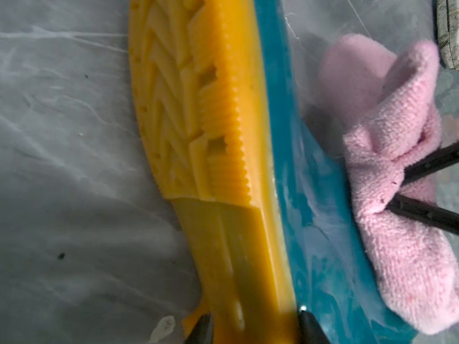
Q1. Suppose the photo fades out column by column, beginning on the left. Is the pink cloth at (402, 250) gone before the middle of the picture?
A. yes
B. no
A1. B.

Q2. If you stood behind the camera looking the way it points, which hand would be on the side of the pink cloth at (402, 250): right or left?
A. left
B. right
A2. B.

